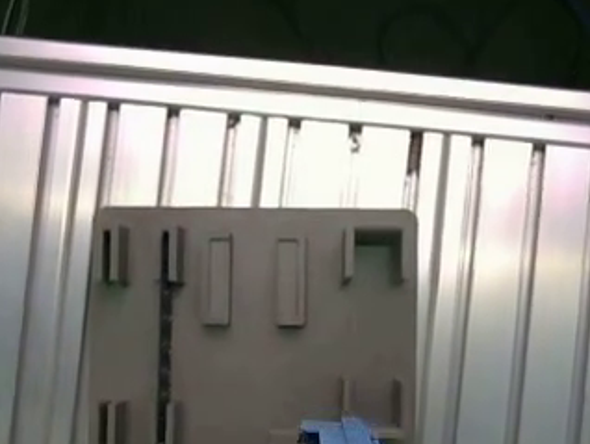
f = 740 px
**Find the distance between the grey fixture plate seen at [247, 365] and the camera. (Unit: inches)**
18.1 inches

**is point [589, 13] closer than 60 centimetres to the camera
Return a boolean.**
false

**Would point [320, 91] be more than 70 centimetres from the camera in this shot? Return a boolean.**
false

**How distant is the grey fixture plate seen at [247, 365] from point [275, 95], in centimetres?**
17.7 centimetres

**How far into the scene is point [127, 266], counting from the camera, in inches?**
18.5 inches

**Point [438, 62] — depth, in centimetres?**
136.4 centimetres

